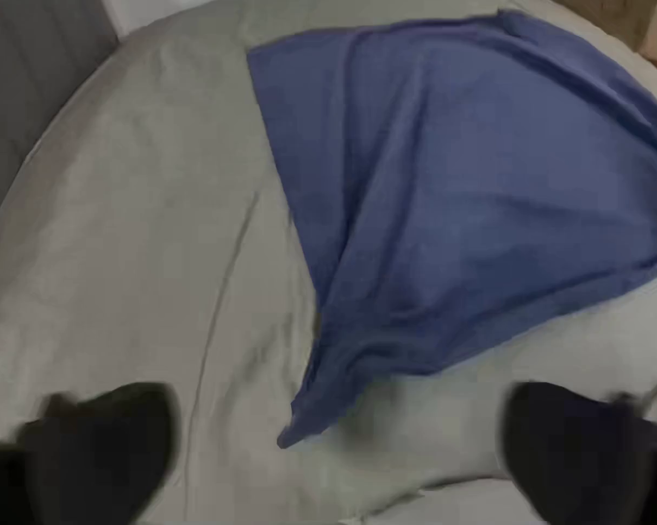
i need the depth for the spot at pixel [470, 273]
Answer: 0.172 m
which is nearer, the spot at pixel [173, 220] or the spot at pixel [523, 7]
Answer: the spot at pixel [173, 220]
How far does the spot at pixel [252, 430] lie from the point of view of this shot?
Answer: 0.155 m
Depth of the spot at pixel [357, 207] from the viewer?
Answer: 0.206 m
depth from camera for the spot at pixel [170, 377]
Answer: 0.171 m
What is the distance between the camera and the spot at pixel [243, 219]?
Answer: 0.221 m
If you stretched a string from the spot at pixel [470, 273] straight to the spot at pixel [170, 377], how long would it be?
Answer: 0.195 m
